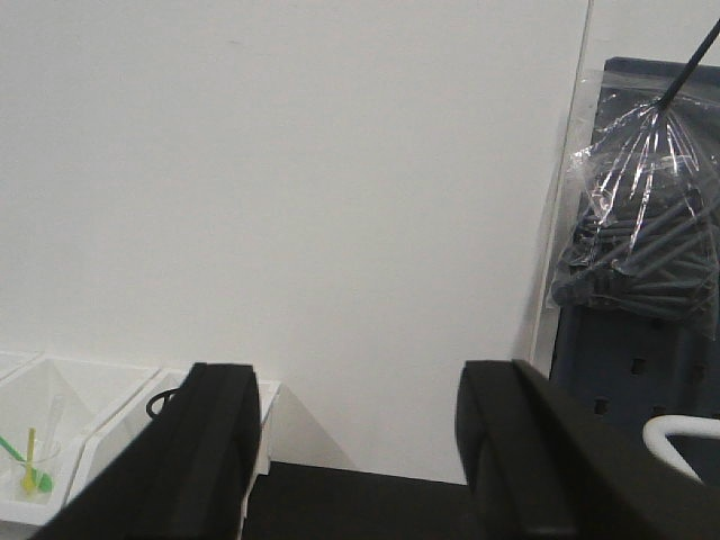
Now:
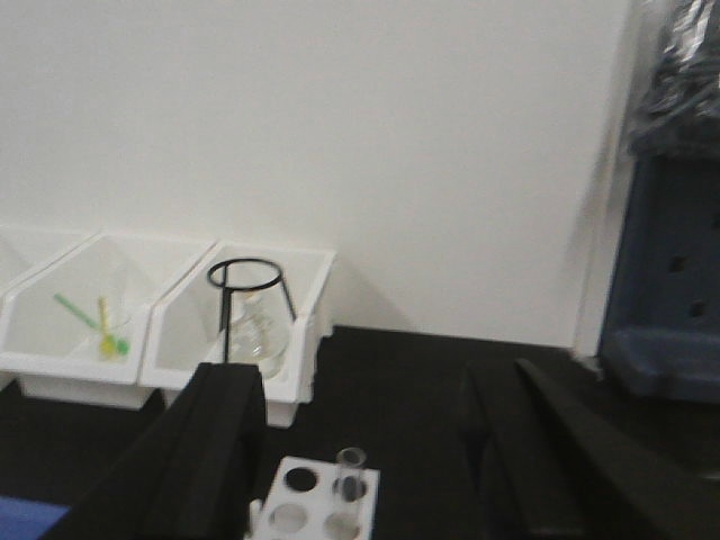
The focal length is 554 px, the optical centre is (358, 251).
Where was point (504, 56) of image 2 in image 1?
[443, 209]
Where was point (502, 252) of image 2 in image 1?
[444, 388]
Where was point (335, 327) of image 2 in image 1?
[273, 464]
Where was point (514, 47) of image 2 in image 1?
[451, 202]
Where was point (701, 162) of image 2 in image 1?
[619, 311]
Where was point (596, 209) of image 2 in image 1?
[530, 350]
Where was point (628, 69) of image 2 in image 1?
[550, 226]
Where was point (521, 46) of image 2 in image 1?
[457, 202]
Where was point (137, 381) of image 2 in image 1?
hidden
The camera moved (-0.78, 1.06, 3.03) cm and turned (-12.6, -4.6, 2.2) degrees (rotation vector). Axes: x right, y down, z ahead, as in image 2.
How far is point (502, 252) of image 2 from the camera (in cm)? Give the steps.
In image 1: (444, 388)
Lens distortion: small
Without the rotation = (444, 388) rotated by (12.6, 4.6, -2.2) degrees = (490, 260)
Disparity in x = 490 - 502 = -12 px
Pixels from centre = 490 - 358 = 132 px
Depth = (focal length · move right - pixels from centre · move ahead) / disparity = (554 · (-0.78) - 132 · 3.03) / (-12) = (-432.12 - 399.96) / (-12) = -832.08 / (-12) = 69.3 cm
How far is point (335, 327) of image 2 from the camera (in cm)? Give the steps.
In image 1: (273, 464)
Lens distortion: small
Without the rotation = (273, 464) rotated by (12.6, 4.6, -2.2) degrees = (327, 334)
Disparity in x = 327 - 335 = -8 px, too small to triangulate
Depth ≈ 75.0 cm
